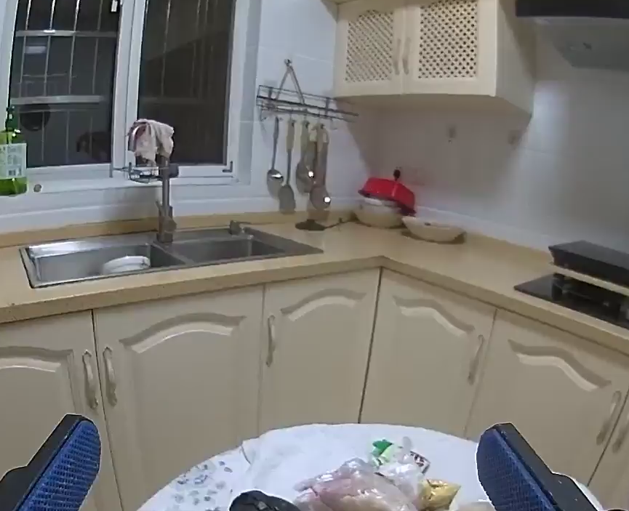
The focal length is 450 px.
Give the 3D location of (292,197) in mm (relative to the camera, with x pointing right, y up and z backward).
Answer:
(-87, 235, -1876)

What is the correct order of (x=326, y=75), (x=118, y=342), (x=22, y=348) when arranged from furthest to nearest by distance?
(x=326, y=75)
(x=118, y=342)
(x=22, y=348)

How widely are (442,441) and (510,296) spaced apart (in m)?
0.58

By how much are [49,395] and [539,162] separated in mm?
1703

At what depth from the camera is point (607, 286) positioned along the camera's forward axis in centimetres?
101.1

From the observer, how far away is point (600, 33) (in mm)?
1081

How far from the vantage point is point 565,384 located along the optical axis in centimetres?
100.5

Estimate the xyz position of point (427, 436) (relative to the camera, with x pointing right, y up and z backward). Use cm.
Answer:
(18.1, -28.1, -68.1)

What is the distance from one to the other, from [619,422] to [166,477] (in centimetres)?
118.1

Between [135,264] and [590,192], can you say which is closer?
[135,264]

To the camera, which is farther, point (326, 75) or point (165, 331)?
point (326, 75)

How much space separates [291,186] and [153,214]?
1.955 ft

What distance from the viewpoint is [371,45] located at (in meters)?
1.73

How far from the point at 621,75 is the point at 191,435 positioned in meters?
1.78

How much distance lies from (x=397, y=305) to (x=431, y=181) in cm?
75.3

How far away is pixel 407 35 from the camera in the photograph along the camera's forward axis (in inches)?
62.83

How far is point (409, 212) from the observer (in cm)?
198.3

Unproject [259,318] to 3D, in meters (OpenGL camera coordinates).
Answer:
(-0.142, -0.164, -1.203)

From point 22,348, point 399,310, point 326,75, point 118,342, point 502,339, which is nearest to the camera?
point 22,348

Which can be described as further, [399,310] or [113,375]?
[399,310]

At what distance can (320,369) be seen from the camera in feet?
4.54

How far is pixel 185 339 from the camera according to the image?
107.0 cm

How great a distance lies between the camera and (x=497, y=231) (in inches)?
67.87
